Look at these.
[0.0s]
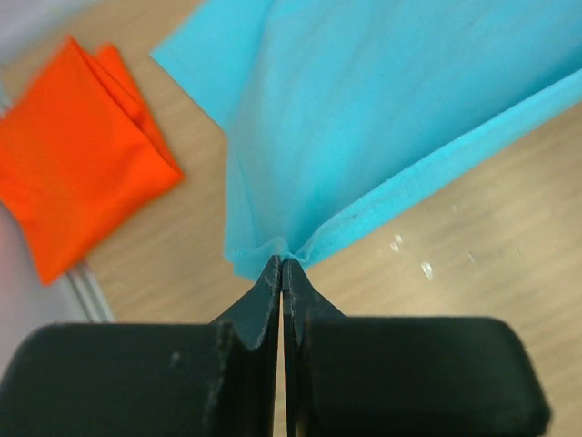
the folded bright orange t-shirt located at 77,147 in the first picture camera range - 41.2 cm
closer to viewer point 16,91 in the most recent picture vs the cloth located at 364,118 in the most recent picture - The cloth located at 364,118 in the most recent picture
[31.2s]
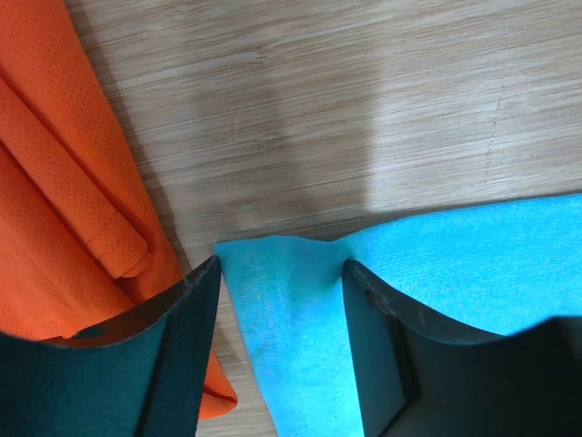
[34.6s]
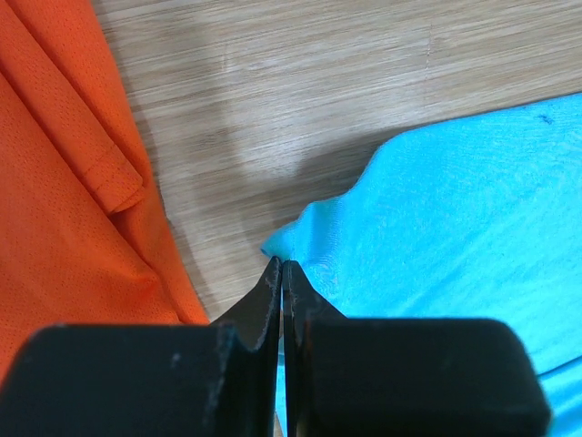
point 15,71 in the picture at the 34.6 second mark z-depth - 11.6 cm
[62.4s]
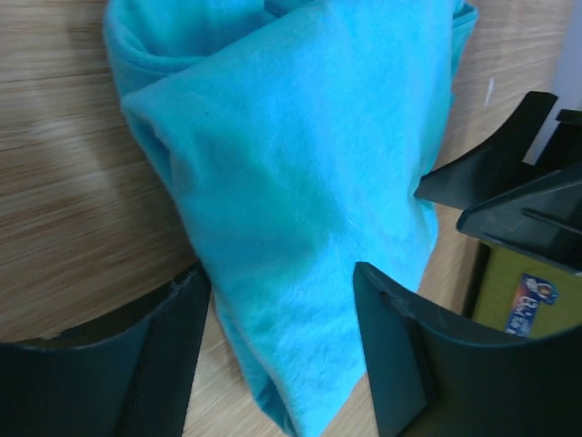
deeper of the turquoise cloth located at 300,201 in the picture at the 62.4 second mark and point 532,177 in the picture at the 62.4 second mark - Point 532,177 in the picture at the 62.4 second mark
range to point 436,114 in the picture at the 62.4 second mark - 21.9 cm
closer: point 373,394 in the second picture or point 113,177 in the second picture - Point 373,394 in the second picture
